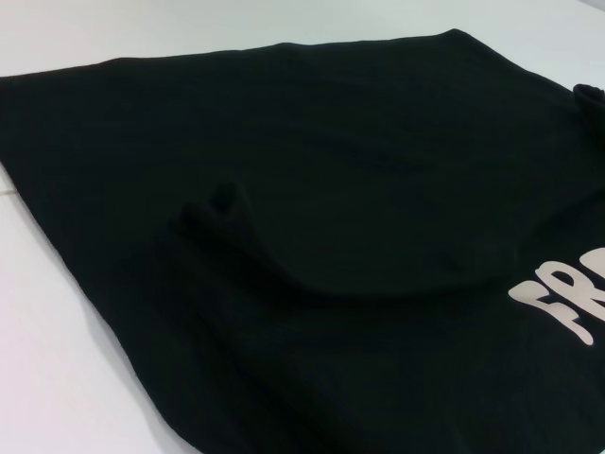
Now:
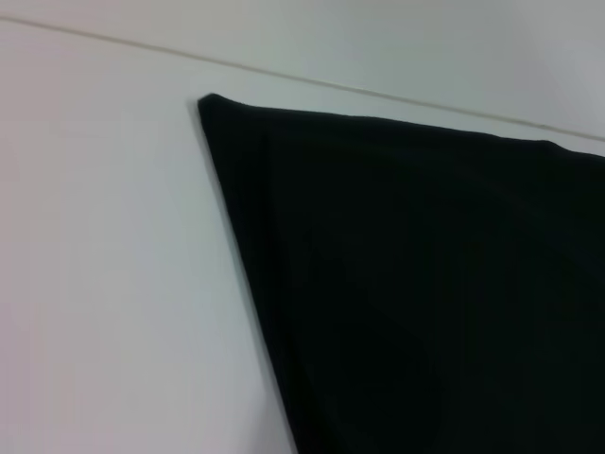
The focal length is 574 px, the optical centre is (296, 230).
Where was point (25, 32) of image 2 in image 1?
out of view
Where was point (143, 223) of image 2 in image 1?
[70, 355]
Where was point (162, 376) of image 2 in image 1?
out of view
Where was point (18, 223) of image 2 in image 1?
out of view
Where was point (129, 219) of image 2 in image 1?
[55, 355]
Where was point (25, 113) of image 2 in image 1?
out of view
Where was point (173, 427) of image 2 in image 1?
out of view
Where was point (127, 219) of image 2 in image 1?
[51, 357]
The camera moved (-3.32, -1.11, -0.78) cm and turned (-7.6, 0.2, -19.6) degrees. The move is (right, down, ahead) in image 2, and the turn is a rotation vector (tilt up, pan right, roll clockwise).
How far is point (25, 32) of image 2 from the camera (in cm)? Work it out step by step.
In image 1: out of view, so can't triangulate
Depth ≈ 28.6 cm
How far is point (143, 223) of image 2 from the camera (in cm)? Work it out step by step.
In image 1: (70, 355)
Lens distortion: small
With the camera's turn undone = (70, 355) rotated by (7.6, -0.2, 19.6) degrees = (54, 197)
Parallax in x = 54 − 143 = -89 px
Pixels from centre = 54 − 296 = -242 px
Depth = (focal length × move right − pixels from centre × move ahead) / parallax = (574 × (-3.32) − (-242) × (-0.78)) / (-89) = (-1905.68 − 188.76) / (-89) = -2094.44 / (-89) = 23.5 cm
